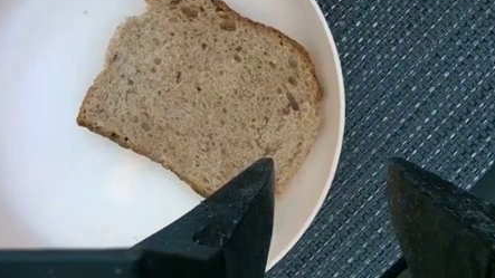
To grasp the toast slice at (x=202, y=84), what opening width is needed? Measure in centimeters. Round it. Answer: 11 centimeters
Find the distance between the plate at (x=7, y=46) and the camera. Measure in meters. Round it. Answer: 0.17 meters
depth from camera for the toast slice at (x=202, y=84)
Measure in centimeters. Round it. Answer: 18 centimeters
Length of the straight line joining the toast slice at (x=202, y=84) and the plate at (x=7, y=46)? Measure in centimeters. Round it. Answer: 9 centimeters
